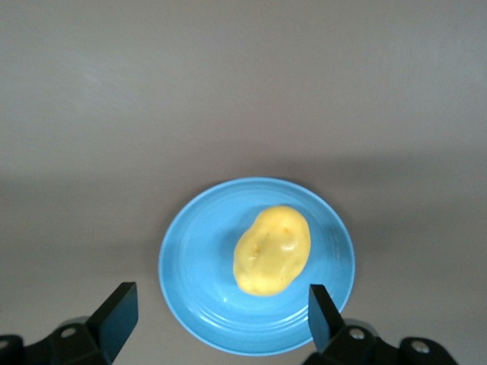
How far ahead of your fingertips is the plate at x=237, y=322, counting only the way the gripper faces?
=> The approach-axis offset between the TCP and the plate at x=237, y=322 is 6.0 in.
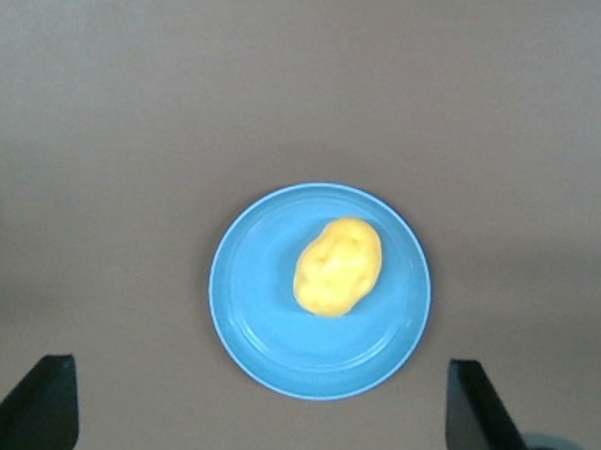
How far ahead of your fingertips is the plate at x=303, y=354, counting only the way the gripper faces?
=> The approach-axis offset between the TCP and the plate at x=303, y=354 is 16.1 in.
